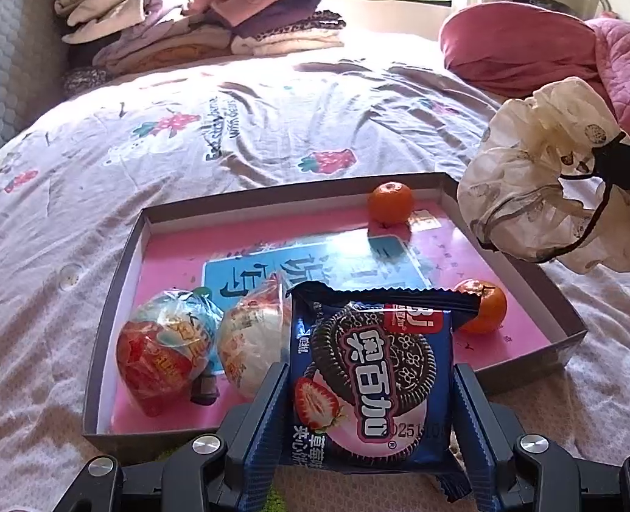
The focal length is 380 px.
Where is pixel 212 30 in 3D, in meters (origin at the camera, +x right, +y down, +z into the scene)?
(-0.364, -0.739, 1.051)

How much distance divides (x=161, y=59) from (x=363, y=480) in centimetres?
126.3

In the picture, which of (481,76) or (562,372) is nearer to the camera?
(562,372)

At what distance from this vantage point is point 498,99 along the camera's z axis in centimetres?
69.1

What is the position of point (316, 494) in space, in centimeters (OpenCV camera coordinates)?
(-0.3, 11.6, 15.8)

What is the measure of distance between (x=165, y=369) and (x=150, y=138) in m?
0.445

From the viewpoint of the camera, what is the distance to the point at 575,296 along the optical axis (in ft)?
0.821

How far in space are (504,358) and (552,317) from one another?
5.1cm

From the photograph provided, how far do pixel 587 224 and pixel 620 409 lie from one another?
6.40 inches

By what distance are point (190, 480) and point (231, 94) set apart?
69.0cm

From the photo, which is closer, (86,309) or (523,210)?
(523,210)

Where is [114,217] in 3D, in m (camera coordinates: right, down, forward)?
(-0.213, -0.042, 0.357)

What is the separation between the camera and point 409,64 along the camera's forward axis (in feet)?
2.678

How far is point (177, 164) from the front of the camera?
44.7cm

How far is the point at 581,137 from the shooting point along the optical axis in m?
0.110

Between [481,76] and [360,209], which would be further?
[481,76]

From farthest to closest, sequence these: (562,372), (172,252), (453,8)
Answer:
(453,8) → (172,252) → (562,372)

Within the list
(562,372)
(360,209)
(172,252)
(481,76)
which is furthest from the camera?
(481,76)

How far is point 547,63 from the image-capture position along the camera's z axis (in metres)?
0.637

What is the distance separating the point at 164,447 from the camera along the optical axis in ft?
0.520

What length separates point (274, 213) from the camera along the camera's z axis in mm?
350

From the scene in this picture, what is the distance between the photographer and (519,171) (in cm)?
12.4

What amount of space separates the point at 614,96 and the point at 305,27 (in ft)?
3.064
